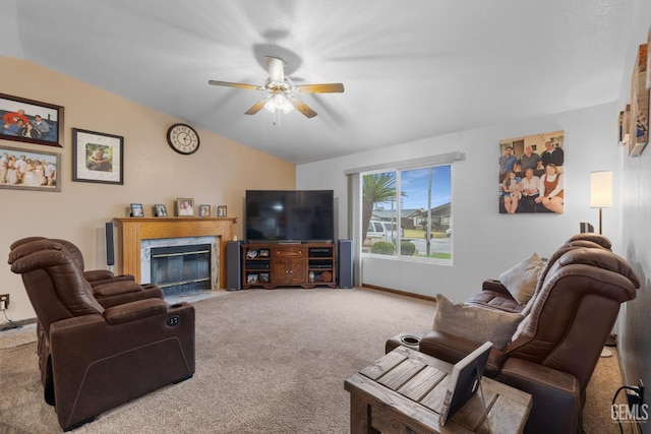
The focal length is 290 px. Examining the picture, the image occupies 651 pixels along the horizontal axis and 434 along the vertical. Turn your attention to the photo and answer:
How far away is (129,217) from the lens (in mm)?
4020

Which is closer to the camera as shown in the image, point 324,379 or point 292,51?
point 324,379

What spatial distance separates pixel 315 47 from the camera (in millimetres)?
2566

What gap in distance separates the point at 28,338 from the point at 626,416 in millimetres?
4886

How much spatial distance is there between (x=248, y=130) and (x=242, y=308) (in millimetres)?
2787

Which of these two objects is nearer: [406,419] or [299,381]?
[406,419]

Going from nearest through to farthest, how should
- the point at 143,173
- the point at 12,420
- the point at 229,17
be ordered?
the point at 12,420 → the point at 229,17 → the point at 143,173

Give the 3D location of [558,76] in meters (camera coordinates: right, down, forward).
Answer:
(2.10, -1.26, 2.58)

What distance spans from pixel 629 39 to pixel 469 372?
2788 millimetres

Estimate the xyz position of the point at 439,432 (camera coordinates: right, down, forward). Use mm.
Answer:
(351, 661, 879)

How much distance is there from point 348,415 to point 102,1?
3.64 metres

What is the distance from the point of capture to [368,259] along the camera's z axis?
16.5 ft

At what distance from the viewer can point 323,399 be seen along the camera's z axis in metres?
1.94

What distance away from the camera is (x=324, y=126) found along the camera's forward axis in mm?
4230

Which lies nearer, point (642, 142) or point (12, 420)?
point (642, 142)

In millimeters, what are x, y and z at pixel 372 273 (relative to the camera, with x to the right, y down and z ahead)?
(816, 983, 4949)

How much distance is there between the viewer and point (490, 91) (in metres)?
2.92

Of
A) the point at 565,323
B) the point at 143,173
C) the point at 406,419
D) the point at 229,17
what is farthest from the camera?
the point at 143,173

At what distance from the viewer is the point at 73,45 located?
2.95 meters

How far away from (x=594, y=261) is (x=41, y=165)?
5055 millimetres

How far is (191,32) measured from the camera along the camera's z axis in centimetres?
256

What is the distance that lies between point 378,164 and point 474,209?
165cm

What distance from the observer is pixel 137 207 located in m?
4.06
